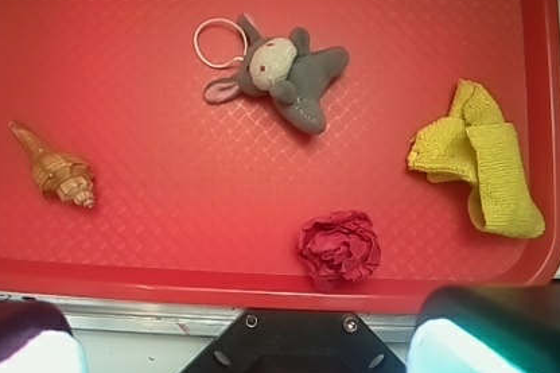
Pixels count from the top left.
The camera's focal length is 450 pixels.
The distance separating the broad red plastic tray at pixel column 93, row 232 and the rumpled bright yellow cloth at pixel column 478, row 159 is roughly 9.4 inches.
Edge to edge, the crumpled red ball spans 1.8 inches.
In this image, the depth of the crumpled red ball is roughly 10.0 inches.
